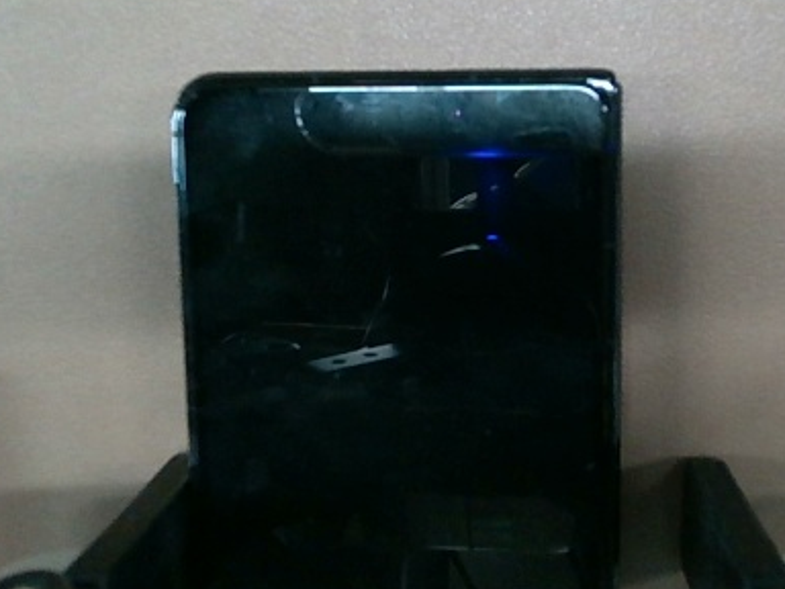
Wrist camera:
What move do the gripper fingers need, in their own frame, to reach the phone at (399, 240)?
0.5 cm left / 5.7 cm up / 4.4 cm back
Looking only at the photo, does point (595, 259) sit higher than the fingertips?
yes
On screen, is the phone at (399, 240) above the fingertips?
yes
